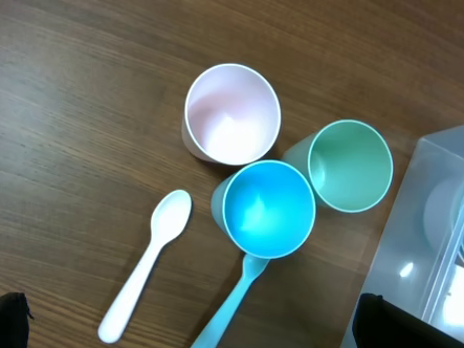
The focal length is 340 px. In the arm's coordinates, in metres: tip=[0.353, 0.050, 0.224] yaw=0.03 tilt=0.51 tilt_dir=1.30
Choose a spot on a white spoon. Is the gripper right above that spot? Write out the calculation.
White spoon: at (170, 216)
Going straight down, the gripper lands at: (151, 232)
Offset right in the picture: about 0.017 m
Offset up in the picture: about 0.015 m
Picture right, in the arm's axes = (cos(yaw), sin(yaw)) = (cos(0.03), sin(0.03)) = (1.000, 0.030)
Picture up, in the arm's axes = (-sin(yaw), cos(yaw)) = (-0.030, 1.000)
Move = offset right * picture right + offset up * picture up = 0.017 * (1.000, 0.030) + 0.015 * (-0.030, 1.000) = (0.017, 0.016) m
Goal = tip + move = (0.353, 0.050) + (0.017, 0.016) = (0.370, 0.066) m
Length of the move = sqrt(0.017^2 + 0.016^2) = 0.023 m
Lined up (within 0.02 m)? 0.023 >= 0.02, so no
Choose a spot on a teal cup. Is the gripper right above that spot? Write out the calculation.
Teal cup: at (343, 158)
Going straight down, the gripper lands at: (151, 232)
Offset right in the picture: about 0.185 m
Offset up in the picture: about 0.072 m
Picture right, in the arm's axes = (cos(yaw), sin(yaw)) = (cos(0.03), sin(0.03)) = (1.000, 0.030)
Picture up, in the arm's axes = (-sin(yaw), cos(yaw)) = (-0.030, 1.000)
Move = offset right * picture right + offset up * picture up = 0.185 * (1.000, 0.030) + 0.072 * (-0.030, 1.000) = (0.183, 0.078) m
Goal = tip + move = (0.353, 0.050) + (0.183, 0.078) = (0.536, 0.128) m
Length of the move = sqrt(0.183^2 + 0.078^2) = 0.199 m
Lined up (within 0.02 m)? 0.199 >= 0.02, so no
